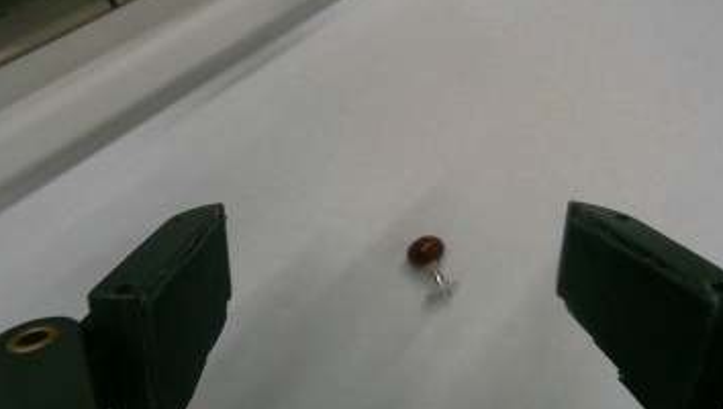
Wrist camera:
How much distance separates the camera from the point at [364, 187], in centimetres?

Looking through the camera, the point at [364, 187] is about 15.0 centimetres away.

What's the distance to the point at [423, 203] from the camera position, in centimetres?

From where the picture was taken, the point at [423, 203] is about 14.9 centimetres away.

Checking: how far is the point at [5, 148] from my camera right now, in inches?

Relative to the camera, the point at [5, 148] sits at a depth of 5.6 inches.

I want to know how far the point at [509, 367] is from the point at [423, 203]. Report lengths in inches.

A straight line from the point at [509, 367] to the point at [423, 203] would be 2.2 inches long.

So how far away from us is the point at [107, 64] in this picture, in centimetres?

The distance from the camera to the point at [107, 64] is 16.1 centimetres.

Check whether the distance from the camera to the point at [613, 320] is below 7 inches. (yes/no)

yes

